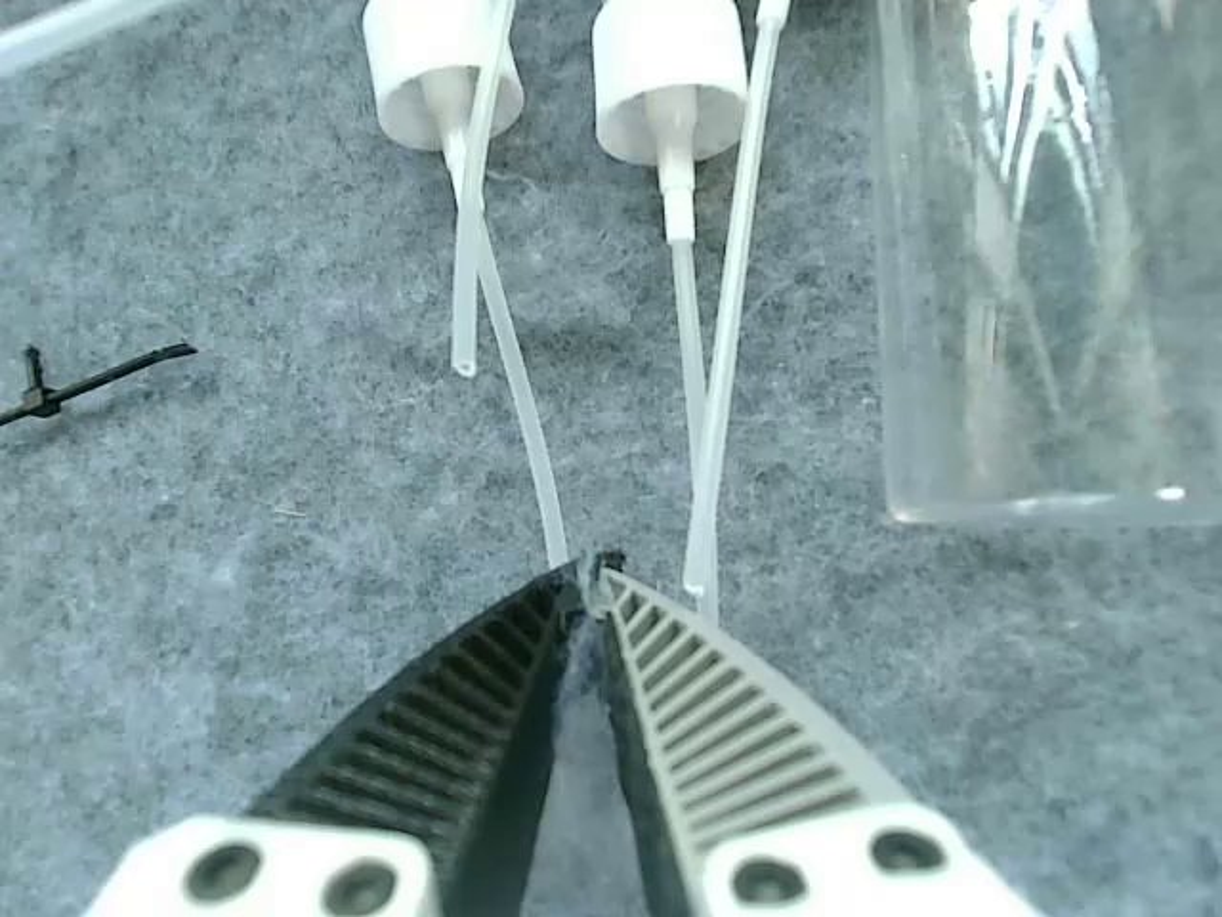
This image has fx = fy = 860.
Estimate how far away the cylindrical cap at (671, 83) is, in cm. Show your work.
Real size ≈ 2.1 cm
Edge pixels: (596, 83), (745, 83)
Size in pixels = 745 - 596 = 149 px
Depth = focal length × real size / size in pixels = 860 × 2.1 / 149 = 12.1 cm
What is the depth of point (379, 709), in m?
0.092
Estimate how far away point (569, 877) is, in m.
0.137
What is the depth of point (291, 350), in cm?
15.3
